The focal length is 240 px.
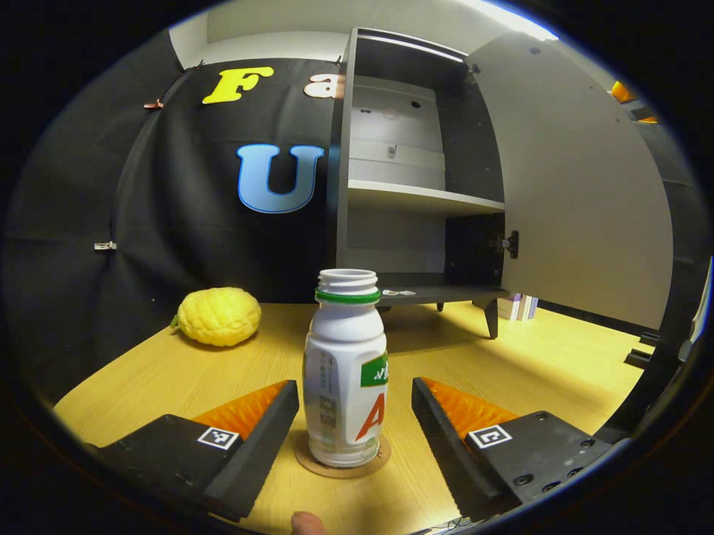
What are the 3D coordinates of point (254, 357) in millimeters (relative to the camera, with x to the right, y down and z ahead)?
(-189, 190, 382)

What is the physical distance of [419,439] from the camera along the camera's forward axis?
19.6cm

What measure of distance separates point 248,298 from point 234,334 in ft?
0.30

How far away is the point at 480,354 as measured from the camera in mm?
402

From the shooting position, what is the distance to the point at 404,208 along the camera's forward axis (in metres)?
0.52

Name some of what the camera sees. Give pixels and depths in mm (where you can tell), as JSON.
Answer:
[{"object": "coaster", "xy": [343, 472]}, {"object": "bottle", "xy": [345, 378], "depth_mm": 124}]

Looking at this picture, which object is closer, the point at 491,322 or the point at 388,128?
the point at 491,322

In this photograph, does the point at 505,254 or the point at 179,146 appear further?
the point at 179,146

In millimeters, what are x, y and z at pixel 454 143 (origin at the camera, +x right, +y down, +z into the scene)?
(297, -430, 592)

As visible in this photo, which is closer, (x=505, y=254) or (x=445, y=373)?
(x=445, y=373)

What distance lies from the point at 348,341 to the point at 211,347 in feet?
1.38

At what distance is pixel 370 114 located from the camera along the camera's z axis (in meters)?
0.61

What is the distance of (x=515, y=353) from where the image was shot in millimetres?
389

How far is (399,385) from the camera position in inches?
12.61

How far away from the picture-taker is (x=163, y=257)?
63.5cm

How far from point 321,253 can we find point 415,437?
0.67 meters

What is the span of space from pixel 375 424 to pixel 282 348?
1.127 ft

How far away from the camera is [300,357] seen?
16.02 inches
